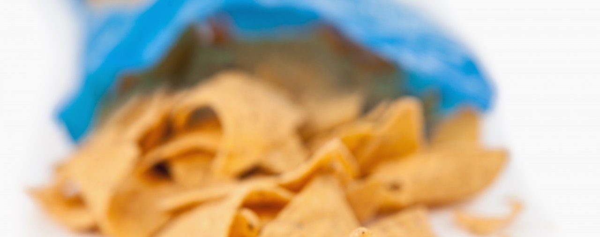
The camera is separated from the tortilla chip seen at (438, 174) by 34.7 cm.
